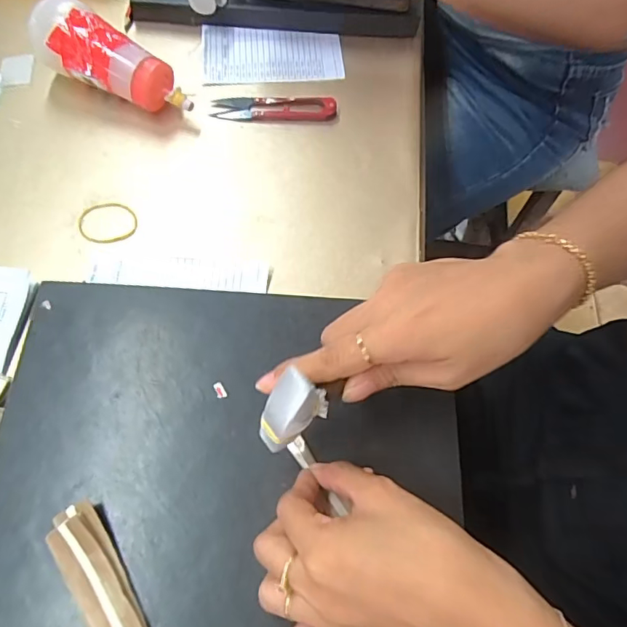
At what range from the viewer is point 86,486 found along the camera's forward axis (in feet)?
1.026

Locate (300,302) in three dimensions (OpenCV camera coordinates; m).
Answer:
(-0.009, -0.008, 0.371)

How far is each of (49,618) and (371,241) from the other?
339mm

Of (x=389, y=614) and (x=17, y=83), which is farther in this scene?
(x=17, y=83)

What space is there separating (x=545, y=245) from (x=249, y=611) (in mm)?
270

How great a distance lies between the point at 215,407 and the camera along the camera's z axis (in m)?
0.338

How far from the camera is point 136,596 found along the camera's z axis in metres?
0.289

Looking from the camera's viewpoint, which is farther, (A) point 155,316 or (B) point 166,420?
(A) point 155,316

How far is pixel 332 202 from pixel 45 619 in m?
0.358

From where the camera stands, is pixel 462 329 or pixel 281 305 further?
pixel 281 305

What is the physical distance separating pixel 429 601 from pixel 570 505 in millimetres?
194

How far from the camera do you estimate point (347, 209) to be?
44.0cm

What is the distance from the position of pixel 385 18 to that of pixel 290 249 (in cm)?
27.7

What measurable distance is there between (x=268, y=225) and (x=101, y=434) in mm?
209

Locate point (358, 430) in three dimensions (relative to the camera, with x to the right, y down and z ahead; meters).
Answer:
(0.030, 0.078, 0.331)

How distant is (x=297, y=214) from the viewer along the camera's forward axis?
0.430 meters

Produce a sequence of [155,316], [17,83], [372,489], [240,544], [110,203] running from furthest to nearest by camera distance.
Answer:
[17,83], [110,203], [155,316], [240,544], [372,489]

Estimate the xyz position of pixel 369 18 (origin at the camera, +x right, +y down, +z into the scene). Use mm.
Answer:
(57, -300, 506)

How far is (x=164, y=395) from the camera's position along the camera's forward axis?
34.1 centimetres

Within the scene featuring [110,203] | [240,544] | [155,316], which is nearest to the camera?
[240,544]

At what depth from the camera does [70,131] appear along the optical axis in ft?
1.530

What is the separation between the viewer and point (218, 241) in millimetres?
412

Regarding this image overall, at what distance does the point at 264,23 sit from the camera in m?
0.518
